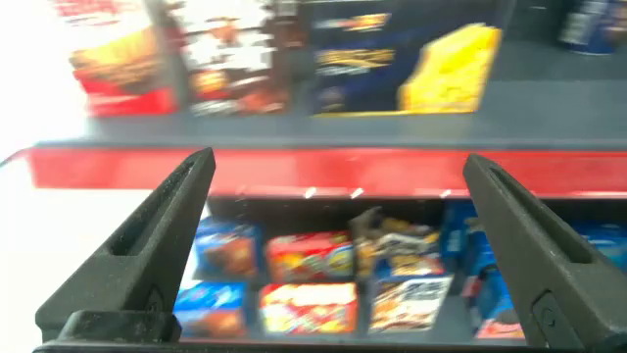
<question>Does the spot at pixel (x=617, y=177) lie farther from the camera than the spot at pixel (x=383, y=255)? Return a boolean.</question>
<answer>false</answer>
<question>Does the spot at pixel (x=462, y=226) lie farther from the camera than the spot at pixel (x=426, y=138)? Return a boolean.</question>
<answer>true</answer>
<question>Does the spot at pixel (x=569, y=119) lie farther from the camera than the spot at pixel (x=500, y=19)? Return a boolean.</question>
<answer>true</answer>
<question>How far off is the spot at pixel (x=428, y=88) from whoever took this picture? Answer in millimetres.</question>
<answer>approx. 288 millimetres</answer>
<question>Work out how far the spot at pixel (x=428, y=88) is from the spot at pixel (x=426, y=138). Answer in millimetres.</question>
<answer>approx. 48 millimetres</answer>
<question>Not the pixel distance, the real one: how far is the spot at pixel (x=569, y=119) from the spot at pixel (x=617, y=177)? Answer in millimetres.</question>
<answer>approx. 69 millimetres</answer>
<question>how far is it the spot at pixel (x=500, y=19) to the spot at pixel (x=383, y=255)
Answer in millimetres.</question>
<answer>approx. 350 millimetres</answer>
